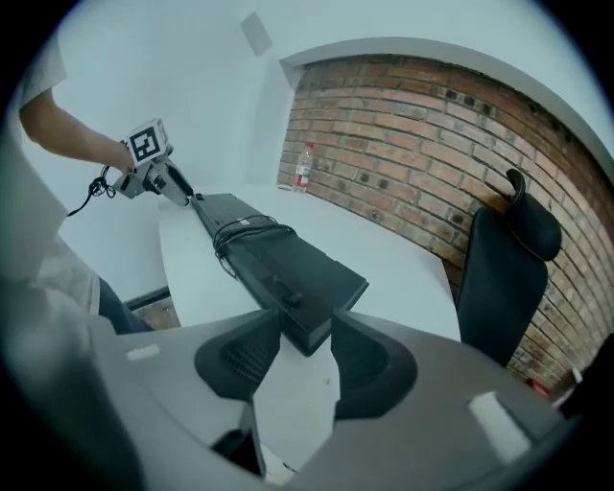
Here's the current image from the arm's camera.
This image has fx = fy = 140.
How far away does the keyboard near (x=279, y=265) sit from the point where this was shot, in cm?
15.5 centimeters
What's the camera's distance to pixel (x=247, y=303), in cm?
14.2 centimeters
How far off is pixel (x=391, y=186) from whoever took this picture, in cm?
46.4 centimeters
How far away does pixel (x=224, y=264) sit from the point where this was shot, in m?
0.178 meters
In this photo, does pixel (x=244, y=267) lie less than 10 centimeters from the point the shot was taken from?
nope
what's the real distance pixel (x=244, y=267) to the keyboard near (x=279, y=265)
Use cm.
3.9 centimeters
